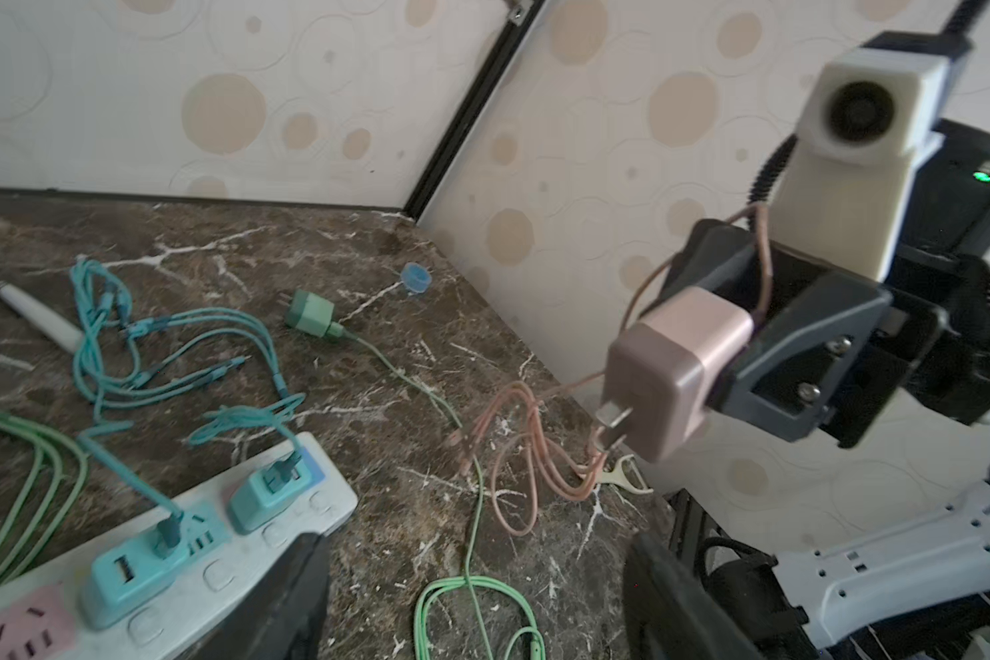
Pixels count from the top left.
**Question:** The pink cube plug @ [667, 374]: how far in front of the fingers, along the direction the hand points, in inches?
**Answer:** 1.9 inches.

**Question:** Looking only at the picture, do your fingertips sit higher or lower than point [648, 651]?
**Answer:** Higher.

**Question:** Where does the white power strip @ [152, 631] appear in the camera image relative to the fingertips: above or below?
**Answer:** Below.

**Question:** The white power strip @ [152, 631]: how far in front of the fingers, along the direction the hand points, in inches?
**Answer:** 3.5 inches.

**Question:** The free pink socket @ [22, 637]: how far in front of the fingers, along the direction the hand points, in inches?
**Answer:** 2.8 inches.

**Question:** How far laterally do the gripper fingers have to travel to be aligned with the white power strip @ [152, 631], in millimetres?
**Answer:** Left by 179 millimetres.

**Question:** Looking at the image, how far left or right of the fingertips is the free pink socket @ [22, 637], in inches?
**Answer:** Left by 8.8 inches.

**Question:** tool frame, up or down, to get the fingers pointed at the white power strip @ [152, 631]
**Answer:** Down.

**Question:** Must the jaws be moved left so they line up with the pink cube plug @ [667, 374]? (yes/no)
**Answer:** No.

